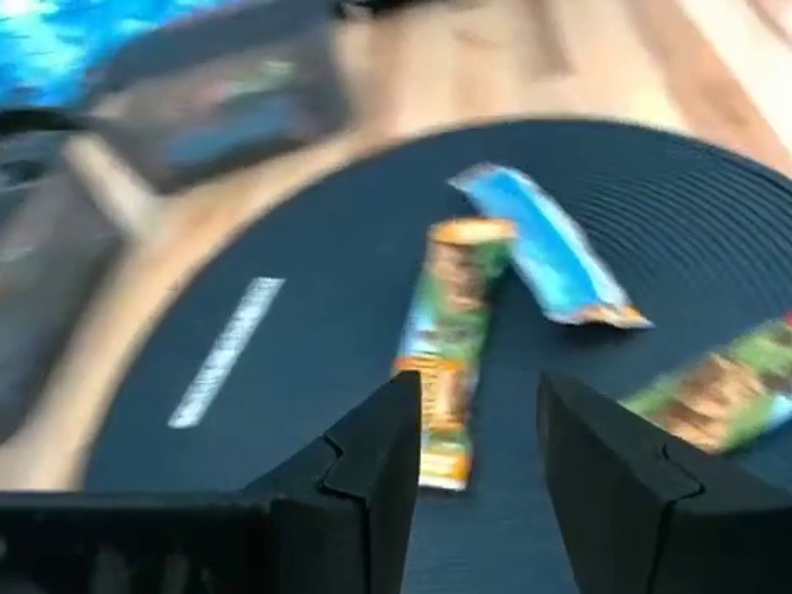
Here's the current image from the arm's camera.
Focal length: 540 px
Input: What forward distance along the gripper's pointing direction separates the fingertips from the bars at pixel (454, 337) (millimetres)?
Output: Looks like 119 millimetres.
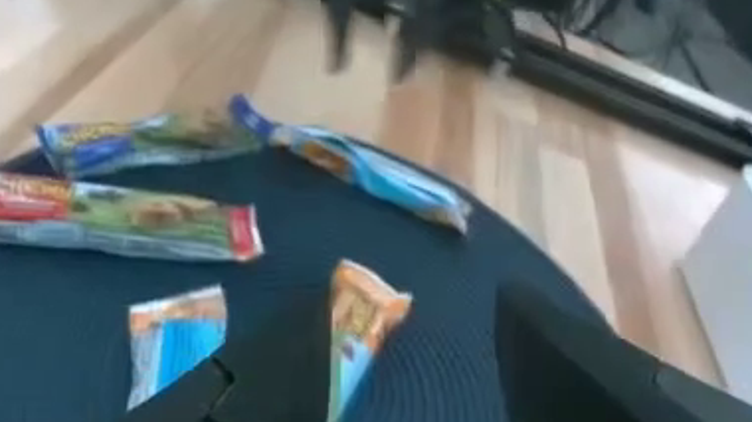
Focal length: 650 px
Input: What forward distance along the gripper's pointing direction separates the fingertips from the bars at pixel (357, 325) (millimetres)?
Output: Looks like 157 millimetres.
